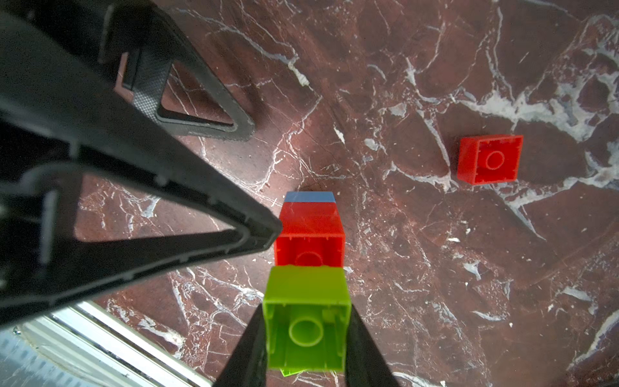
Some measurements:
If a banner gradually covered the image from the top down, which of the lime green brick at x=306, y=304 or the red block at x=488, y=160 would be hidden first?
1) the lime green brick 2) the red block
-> 2
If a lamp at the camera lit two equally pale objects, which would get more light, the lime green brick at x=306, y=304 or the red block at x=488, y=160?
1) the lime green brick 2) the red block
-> 1
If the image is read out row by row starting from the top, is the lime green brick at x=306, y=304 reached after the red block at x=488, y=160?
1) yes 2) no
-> 1
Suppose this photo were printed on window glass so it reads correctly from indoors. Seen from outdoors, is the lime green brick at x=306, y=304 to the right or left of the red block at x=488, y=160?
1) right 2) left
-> 1
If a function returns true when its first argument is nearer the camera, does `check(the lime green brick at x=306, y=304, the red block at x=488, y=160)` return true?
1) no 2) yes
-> 2
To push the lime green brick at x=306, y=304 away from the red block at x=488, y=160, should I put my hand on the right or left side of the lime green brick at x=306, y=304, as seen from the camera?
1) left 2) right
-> 2
